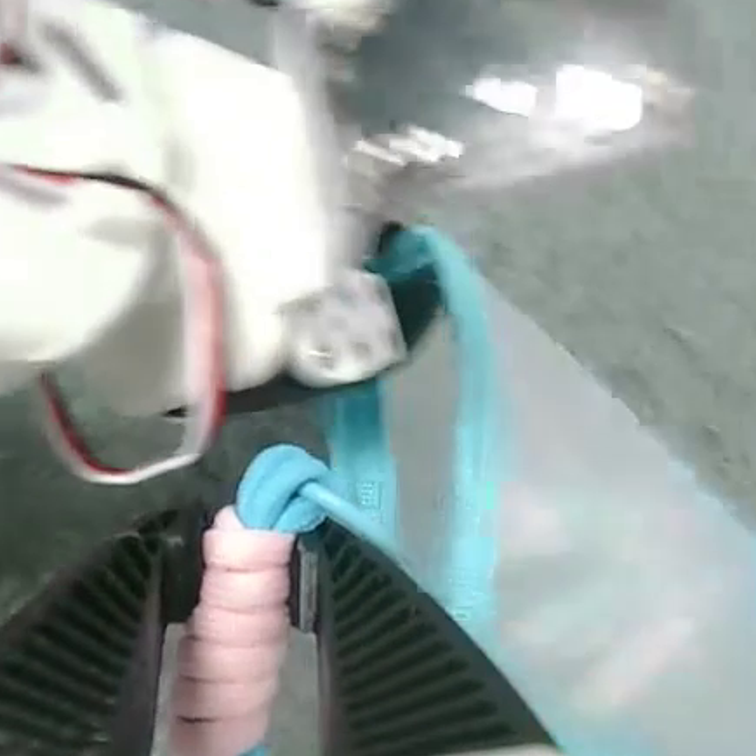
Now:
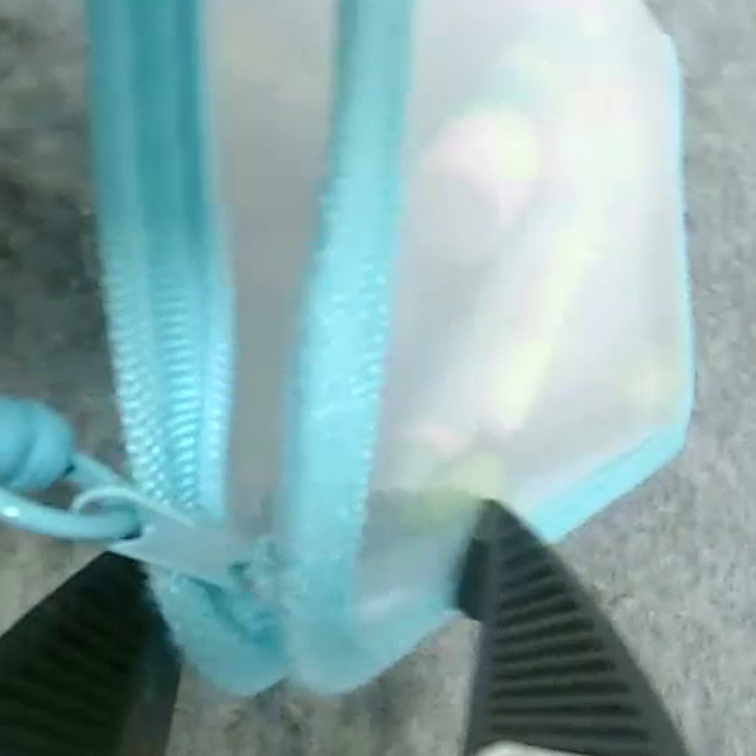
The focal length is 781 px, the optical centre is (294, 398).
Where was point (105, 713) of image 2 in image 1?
on the gripper
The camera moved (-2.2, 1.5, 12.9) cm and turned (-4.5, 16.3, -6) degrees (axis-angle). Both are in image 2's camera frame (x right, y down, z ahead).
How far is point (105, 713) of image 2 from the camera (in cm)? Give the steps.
Match in image 1: it moves with the camera, so can't triangulate
Depth by eye ≈ 9.2 cm
